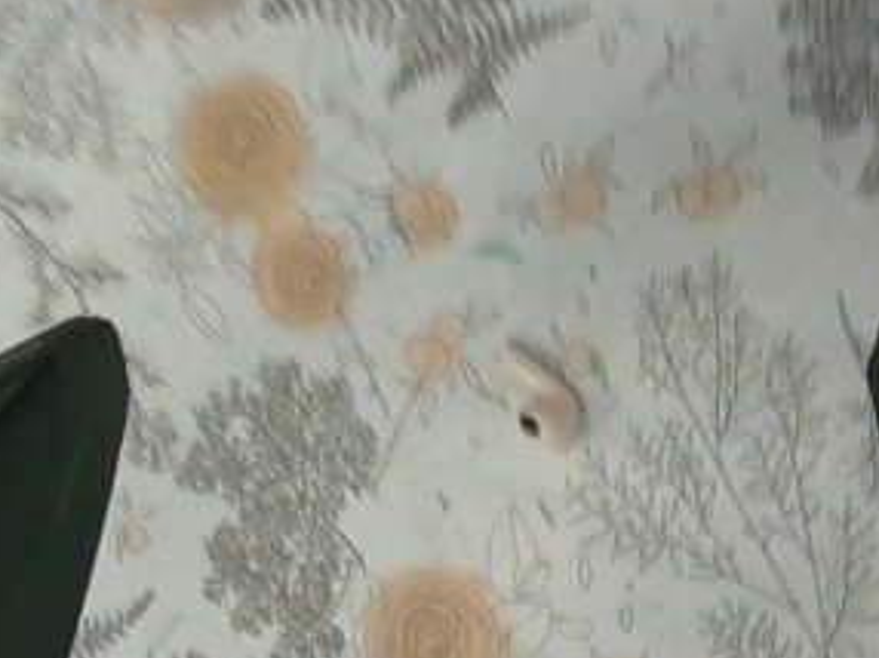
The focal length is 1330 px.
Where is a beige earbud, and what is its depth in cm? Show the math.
Position in the image: (551, 413)
Edges: (505, 366), (578, 440)
Span in the image = sqrt((578 - 505)^2 + (440 - 366)^2) = 104 px
Physical span ≈ 2.8 cm
Distance from the camera = focal length * physical span / span in the image = 1330 * 2.8 / 104 = 35.8 cm
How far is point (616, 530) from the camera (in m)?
0.35
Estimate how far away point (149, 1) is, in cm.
17.7
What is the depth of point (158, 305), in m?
0.38
